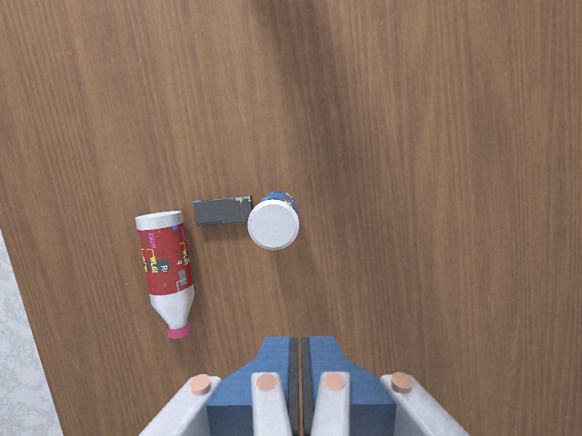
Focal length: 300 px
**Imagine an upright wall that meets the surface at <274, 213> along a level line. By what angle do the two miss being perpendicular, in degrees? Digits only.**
0

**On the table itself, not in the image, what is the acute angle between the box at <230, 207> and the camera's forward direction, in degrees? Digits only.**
84

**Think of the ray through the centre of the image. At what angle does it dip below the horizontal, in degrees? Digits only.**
81

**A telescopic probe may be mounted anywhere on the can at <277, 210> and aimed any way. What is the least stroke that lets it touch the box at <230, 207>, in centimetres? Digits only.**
1.0

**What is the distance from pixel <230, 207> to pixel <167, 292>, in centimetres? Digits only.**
13.9

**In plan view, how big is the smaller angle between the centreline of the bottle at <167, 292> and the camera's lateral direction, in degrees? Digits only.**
84

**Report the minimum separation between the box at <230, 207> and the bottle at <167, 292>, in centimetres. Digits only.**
1.8

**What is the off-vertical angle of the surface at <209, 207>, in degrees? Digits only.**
90

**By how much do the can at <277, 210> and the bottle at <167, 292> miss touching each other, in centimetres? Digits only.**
10.5

